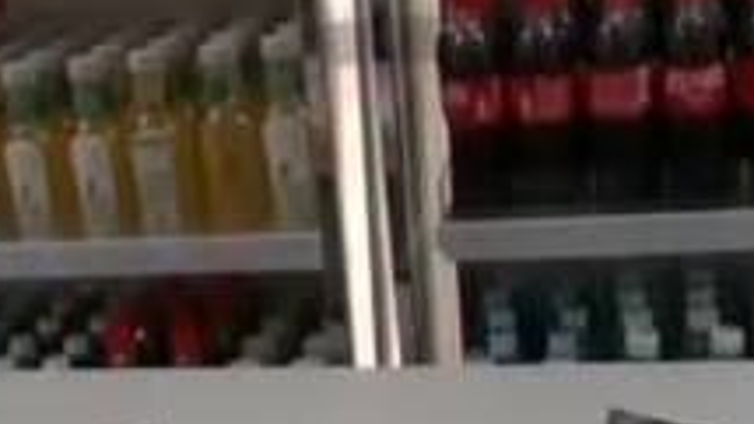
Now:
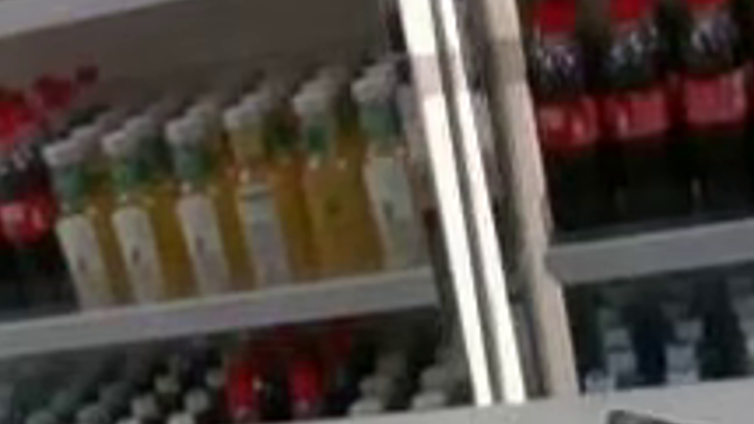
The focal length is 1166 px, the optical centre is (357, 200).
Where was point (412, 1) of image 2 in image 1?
out of view
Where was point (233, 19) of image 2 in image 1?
out of view
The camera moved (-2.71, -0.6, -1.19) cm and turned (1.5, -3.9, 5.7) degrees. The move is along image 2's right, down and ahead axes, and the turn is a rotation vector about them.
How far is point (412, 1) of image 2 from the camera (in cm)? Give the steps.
In image 1: out of view, so can't triangulate
Depth ≈ 103.9 cm
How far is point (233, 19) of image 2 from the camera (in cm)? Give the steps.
In image 1: out of view, so can't triangulate
Depth ≈ 153.0 cm
